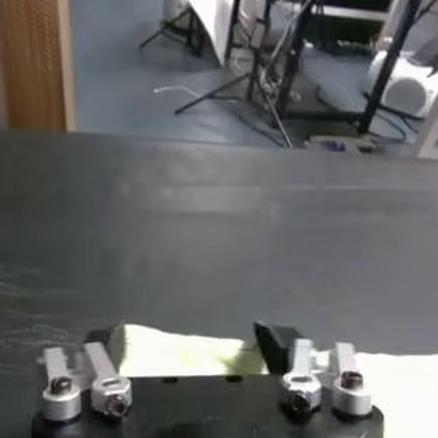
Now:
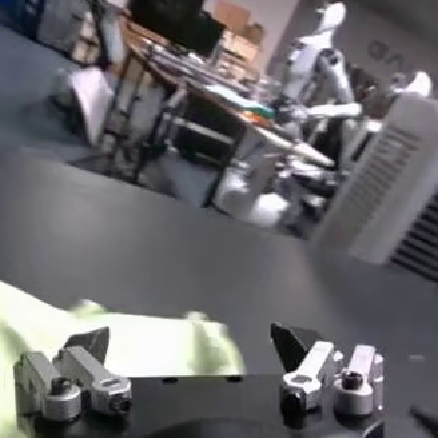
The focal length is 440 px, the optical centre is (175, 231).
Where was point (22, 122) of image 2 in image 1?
[145, 59]
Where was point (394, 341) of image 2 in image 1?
out of view
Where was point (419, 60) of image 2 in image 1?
out of view
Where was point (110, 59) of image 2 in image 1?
out of view
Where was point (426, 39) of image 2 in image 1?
out of view
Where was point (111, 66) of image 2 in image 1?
out of view
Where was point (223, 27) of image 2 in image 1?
out of view
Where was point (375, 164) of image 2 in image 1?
out of view
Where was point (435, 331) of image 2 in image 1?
out of view
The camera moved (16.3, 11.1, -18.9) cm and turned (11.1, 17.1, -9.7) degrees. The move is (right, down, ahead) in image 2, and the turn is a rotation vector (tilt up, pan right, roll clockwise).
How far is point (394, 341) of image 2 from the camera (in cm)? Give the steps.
In image 1: out of view, so can't triangulate
Depth by eye ≈ 58.3 cm
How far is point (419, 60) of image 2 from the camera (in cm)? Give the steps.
In image 1: out of view, so can't triangulate
Depth by eye ≈ 670.9 cm
